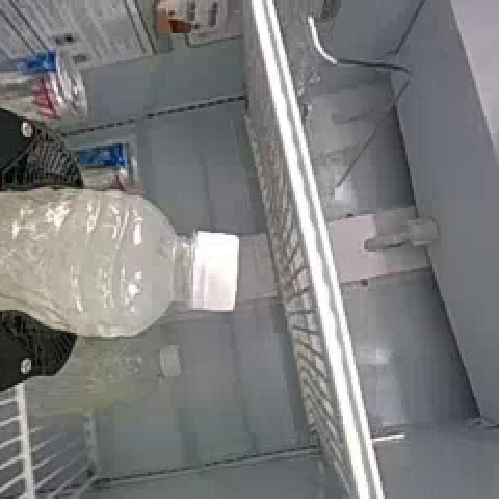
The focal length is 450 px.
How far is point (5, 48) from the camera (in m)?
0.44
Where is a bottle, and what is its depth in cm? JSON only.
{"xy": [98, 258], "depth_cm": 14.8}
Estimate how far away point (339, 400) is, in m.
0.24
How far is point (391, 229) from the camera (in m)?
0.58
